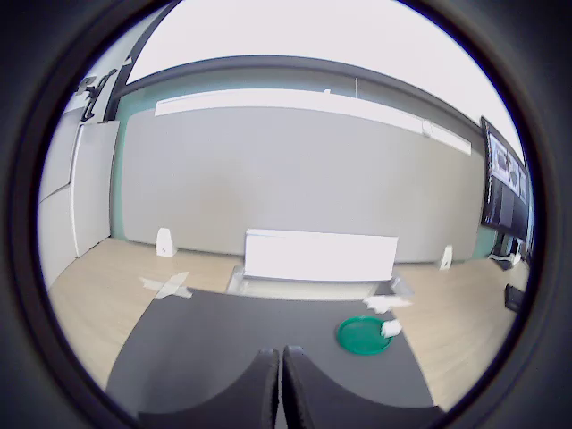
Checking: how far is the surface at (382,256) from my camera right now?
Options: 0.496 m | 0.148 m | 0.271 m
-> 0.496 m
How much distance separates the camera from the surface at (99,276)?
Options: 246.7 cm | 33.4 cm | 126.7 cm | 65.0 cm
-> 33.4 cm
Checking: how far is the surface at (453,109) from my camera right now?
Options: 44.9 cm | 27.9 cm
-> 44.9 cm
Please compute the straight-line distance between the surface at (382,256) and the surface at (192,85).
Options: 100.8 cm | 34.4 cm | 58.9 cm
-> 58.9 cm
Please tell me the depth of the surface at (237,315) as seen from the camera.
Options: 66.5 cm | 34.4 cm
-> 34.4 cm
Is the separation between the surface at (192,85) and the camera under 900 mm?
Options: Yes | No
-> Yes
